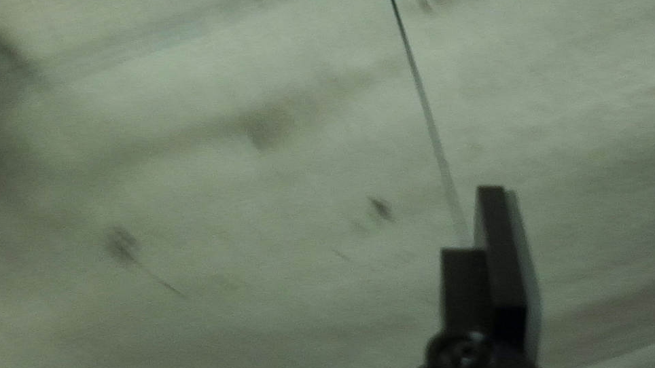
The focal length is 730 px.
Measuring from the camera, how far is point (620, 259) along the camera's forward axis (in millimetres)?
438

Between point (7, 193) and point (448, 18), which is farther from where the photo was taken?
point (7, 193)

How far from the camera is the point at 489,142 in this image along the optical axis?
39.1cm

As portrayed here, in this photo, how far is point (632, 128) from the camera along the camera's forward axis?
1.287 ft

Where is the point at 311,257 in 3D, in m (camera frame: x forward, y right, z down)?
(0.420, -0.008, 0.042)

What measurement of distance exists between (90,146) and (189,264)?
0.273 ft

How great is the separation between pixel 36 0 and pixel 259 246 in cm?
16.1

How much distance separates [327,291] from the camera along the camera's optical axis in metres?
0.432

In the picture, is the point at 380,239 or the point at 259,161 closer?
the point at 259,161

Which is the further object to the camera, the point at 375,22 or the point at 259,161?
the point at 259,161

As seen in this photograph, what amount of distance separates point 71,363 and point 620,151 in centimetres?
33.9

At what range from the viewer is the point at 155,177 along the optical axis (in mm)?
389

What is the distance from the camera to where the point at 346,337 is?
1.481 ft

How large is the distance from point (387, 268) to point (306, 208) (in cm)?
6.4

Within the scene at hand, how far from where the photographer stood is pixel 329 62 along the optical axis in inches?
14.31

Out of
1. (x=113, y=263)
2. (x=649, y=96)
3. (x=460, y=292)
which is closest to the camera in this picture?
(x=460, y=292)

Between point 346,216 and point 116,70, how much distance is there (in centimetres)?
13.7

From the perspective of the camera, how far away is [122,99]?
0.367m

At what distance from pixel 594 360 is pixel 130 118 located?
1.094 feet

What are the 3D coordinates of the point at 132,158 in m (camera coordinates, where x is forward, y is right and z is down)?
(0.383, -0.095, -0.012)

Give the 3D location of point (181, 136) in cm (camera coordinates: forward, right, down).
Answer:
(37.8, -7.1, -2.3)

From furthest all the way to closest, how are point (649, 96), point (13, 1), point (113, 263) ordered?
point (113, 263) > point (649, 96) > point (13, 1)

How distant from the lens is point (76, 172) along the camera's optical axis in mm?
384
